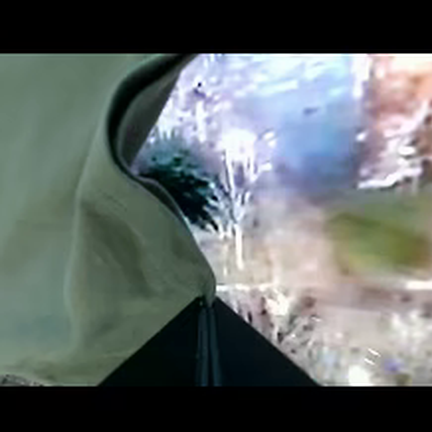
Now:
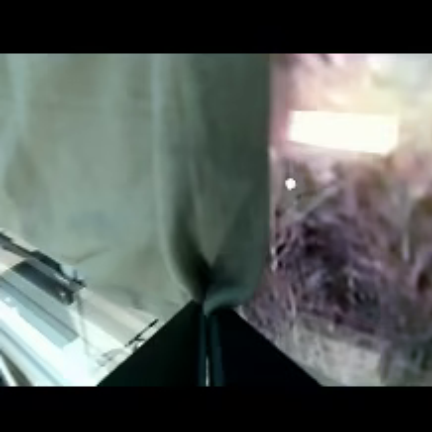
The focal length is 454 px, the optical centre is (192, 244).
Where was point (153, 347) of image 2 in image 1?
on the gripper
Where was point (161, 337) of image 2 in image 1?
on the gripper
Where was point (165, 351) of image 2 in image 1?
on the gripper
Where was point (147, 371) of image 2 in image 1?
on the gripper
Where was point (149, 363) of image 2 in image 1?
on the gripper
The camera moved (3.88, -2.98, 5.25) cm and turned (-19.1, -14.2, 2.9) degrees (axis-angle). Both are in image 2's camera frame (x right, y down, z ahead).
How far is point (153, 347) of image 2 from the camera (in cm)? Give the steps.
In image 1: it moves with the camera, so can't triangulate
Depth ≈ 14.7 cm
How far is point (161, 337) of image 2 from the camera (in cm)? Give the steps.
In image 1: it moves with the camera, so can't triangulate
Depth ≈ 15.3 cm
